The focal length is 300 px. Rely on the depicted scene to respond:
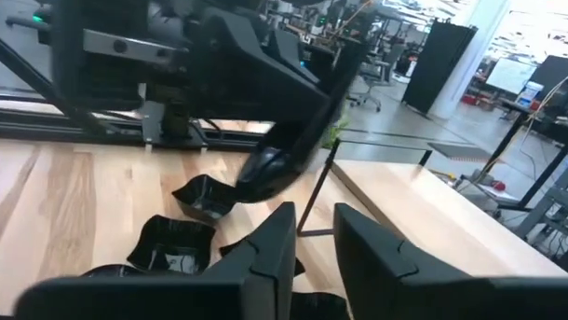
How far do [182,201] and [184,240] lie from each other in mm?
94

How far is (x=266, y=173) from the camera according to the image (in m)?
0.144

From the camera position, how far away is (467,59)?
174.86 inches

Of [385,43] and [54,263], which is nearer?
[54,263]

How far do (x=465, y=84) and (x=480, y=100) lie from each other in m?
0.330

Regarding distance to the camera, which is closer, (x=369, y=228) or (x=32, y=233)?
(x=369, y=228)

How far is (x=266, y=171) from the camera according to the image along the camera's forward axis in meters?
0.144

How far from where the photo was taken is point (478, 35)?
14.102 ft

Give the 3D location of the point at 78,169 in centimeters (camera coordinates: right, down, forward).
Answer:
(-34.1, 1.5, 50.1)

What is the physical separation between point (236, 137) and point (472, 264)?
0.532 metres

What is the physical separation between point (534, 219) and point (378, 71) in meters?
3.149

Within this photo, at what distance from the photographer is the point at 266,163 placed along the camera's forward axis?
0.474ft

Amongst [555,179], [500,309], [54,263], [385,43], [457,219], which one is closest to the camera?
[500,309]

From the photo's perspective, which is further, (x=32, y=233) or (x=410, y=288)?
(x=32, y=233)

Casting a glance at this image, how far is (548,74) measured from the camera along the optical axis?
2.667m

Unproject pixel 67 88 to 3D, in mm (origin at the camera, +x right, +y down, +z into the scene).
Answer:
(-103, -34, 144)

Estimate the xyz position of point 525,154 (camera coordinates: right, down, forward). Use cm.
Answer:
(254.6, -5.9, 314.5)

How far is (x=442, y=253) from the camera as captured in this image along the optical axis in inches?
12.81

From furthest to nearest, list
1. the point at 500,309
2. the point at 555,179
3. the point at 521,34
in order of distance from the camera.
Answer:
the point at 521,34, the point at 555,179, the point at 500,309

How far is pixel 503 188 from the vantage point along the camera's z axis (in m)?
3.005

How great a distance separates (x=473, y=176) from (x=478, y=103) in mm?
1960

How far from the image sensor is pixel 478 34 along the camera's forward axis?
14.093 ft

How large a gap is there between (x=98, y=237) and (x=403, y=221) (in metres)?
0.387
